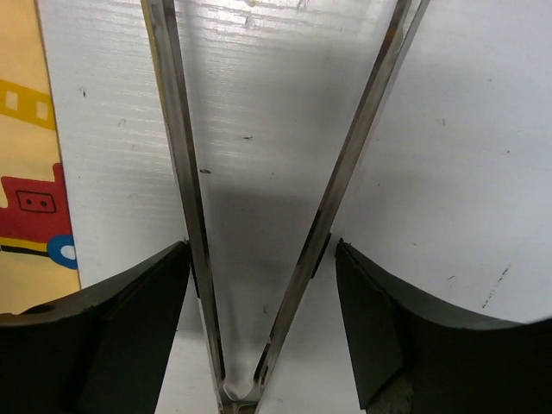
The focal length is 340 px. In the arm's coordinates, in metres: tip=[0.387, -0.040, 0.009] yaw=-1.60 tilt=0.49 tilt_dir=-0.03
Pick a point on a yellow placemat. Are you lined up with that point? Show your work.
Yellow placemat: at (39, 273)
Spot straight below the gripper: (261, 249)
Gap right in the image ≈ -0.104 m
Gap up in the image ≈ -0.014 m
Image right, in the arm's axes = (cos(yaw), sin(yaw)) = (cos(-1.60), sin(-1.60)) = (-0.029, -1.000)
Image up, in the arm's axes = (-sin(yaw), cos(yaw)) = (1.000, -0.029)
Move = gap right × image right + gap up × image up = -0.104 × (-0.029, -1.000) + (-0.014) × (1.000, -0.029) = (-0.011, 0.104) m
New position = tip + move = (0.387, -0.040) + (-0.011, 0.104) = (0.376, 0.064) m
Distance to move = √((-0.011)² + 0.104²) = 0.105 m
Lined up (within 0.02 m)? 0.105 ≥ 0.02, so no
